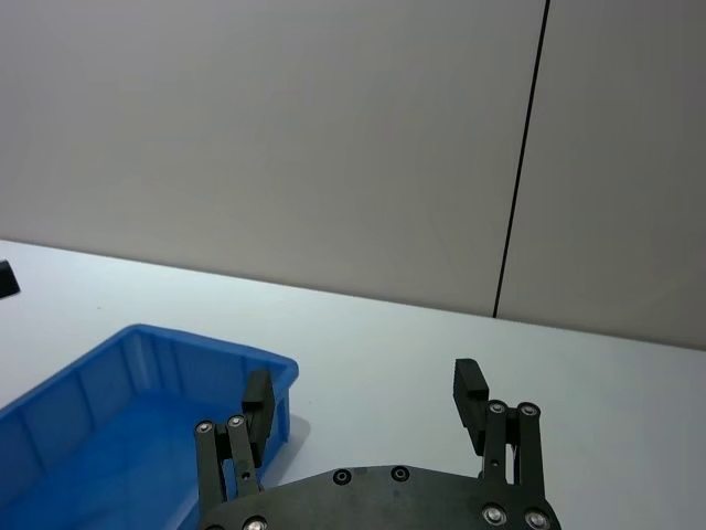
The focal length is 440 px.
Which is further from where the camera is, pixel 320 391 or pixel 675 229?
pixel 675 229

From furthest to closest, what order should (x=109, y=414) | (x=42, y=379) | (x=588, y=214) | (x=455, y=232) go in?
(x=455, y=232) → (x=588, y=214) → (x=42, y=379) → (x=109, y=414)

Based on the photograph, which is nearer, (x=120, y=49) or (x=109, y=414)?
(x=109, y=414)

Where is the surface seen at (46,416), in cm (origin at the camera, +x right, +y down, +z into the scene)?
(-23.3, 11.6, 33.1)

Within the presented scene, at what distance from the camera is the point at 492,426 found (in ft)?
0.449

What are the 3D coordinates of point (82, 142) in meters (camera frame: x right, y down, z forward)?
(-0.409, -0.187, 0.657)

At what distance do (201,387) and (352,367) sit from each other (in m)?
0.157

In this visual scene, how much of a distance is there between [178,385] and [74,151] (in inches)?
18.44

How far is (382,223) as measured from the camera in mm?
575

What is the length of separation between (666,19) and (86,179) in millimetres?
770

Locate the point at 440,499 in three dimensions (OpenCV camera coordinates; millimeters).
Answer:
(20, 53, 97)

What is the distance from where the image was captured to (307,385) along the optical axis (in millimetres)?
443

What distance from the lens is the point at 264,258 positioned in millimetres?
653

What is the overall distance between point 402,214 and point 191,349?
1.003ft

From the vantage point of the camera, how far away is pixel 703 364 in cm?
46.8

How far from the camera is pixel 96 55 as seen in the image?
585mm

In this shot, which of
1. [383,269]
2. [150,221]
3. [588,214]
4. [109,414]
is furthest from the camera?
[150,221]

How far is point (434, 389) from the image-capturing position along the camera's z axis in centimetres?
44.2

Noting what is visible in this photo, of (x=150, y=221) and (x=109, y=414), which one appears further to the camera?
(x=150, y=221)

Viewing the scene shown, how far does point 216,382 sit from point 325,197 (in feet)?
0.943

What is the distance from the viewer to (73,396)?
35.1cm

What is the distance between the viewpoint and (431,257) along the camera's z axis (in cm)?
57.4

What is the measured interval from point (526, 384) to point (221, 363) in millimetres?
305
